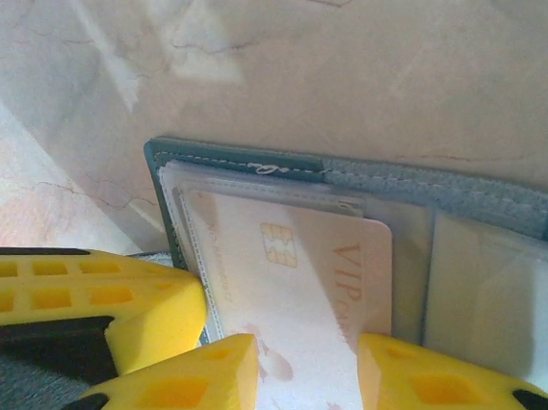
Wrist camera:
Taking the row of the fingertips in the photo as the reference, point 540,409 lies below it.
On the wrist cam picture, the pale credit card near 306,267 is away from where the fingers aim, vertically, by 2.0 cm up.
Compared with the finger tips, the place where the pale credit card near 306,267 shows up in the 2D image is higher.
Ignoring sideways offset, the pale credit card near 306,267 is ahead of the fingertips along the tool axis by 0.9 cm.
